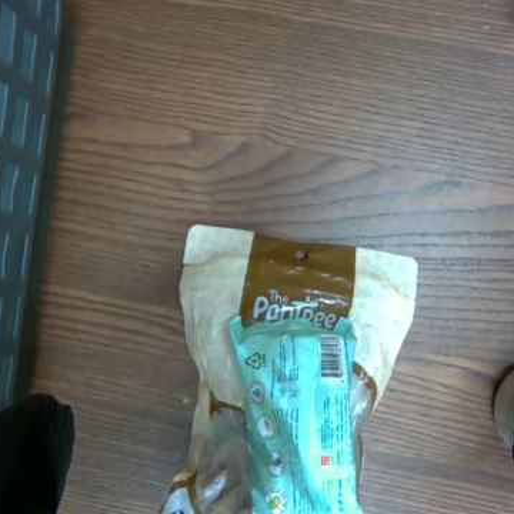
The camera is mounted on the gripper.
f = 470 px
The straight-line distance between the gripper tips and the teal packet located at column 294, row 356 is 17.2 cm.
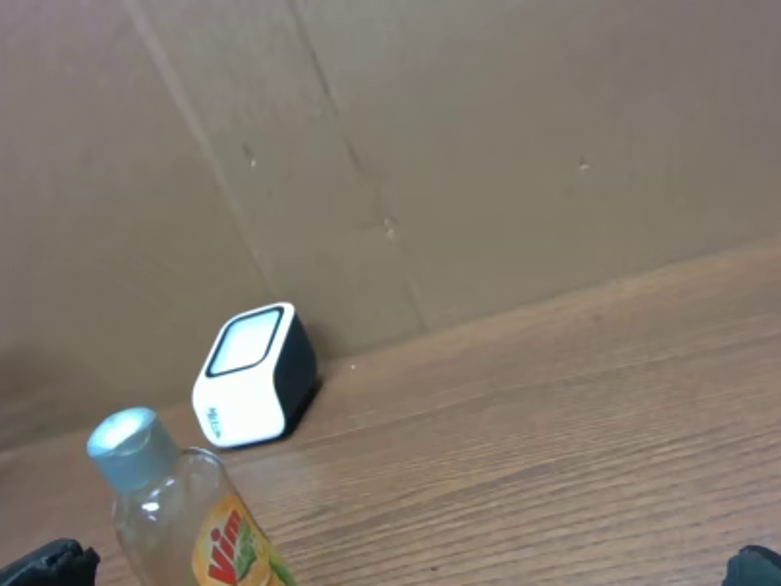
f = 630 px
The straight-line distance between the gripper tips and the bottle is 22.0 cm.
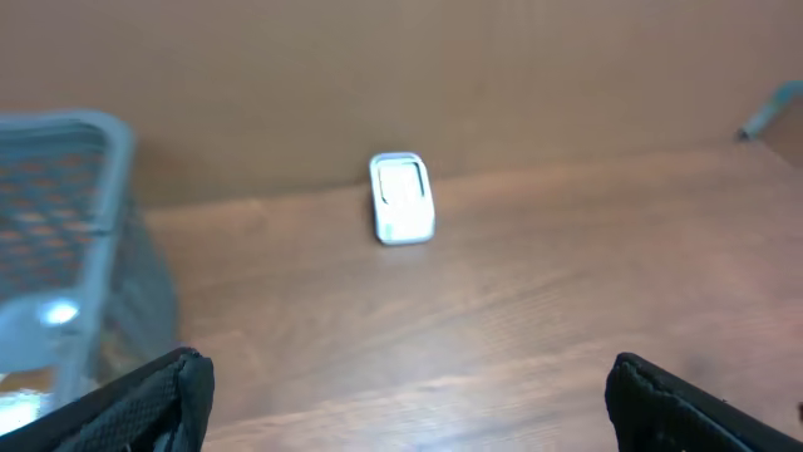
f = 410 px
The straight-line distance between the gripper tips and the grey basket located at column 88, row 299 is 29.3 cm.
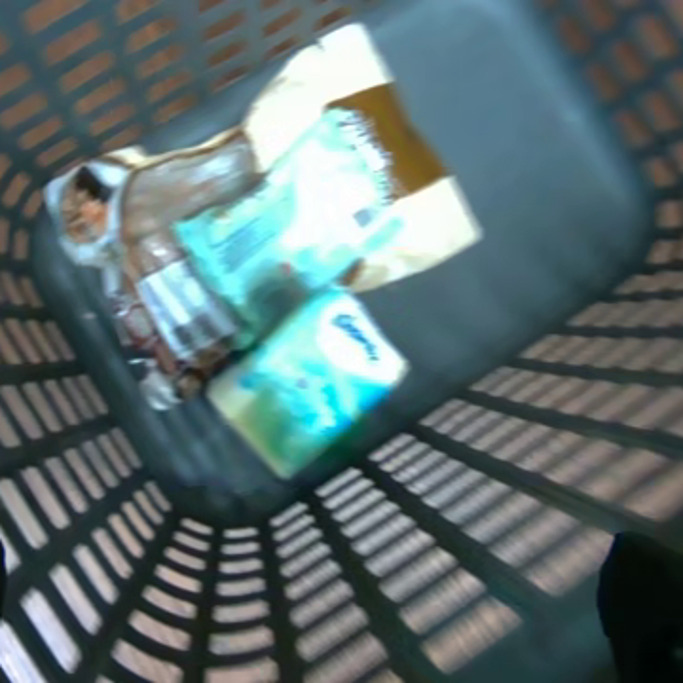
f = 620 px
The straight-line distance between the gripper tips and the container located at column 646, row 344 is 25.0 cm.
